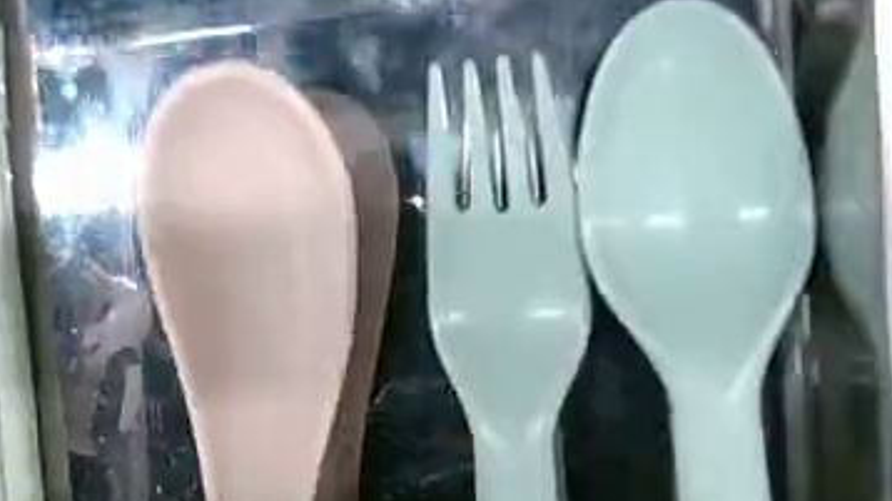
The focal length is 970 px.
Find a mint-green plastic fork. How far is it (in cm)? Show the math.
Position in the image: (507, 277)
Edges: (445, 367), (580, 364)
Size in the image = sqrt((580 - 445)^2 + (367 - 364)^2) = 135 px
Real size ≈ 2.1 cm
Depth = focal length * real size / size in the image = 970 * 2.1 / 135 = 15.1 cm
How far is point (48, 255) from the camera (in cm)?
18.2
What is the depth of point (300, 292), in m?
0.136
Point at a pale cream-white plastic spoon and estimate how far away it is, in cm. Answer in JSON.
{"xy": [247, 203], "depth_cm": 13.6}
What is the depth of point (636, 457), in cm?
15.1
